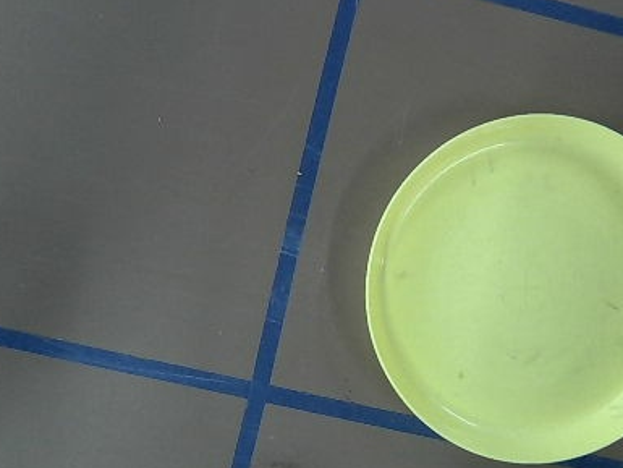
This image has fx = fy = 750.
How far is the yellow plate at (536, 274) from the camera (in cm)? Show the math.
Real span ~ 18.4 cm
Edge pixels: (536, 115), (536, 462)
Span in the image = 462 - 115 = 347 px
Depth = focal length * real span / span in the image = 750 * 18.4 / 347 = 39.8 cm
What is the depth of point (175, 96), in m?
0.392
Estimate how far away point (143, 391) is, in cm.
40.0
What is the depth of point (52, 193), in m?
0.391
